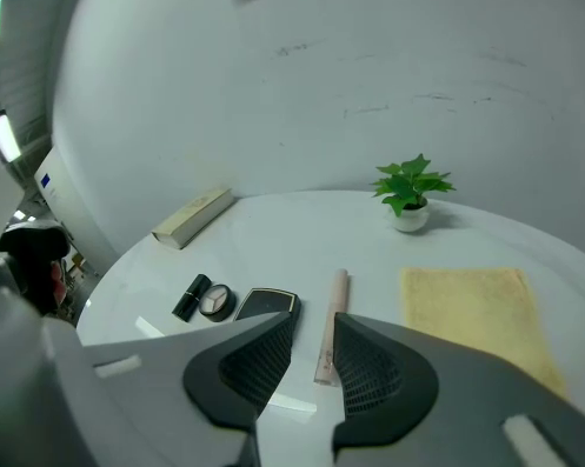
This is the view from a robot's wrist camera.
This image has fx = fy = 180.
### distance from the square black compact located at 267,305 to the surface at 319,82 in cm? Answer in JSON.
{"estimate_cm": 39.8}

### Depth of the surface at 225,224 minus depth of the surface at 164,320 in cm? Answer in JSON.
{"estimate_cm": 20.0}

### Locate the black lipstick and estimate the distance from the camera (cm). Answer in JSON.
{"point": [191, 297], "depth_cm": 24.1}

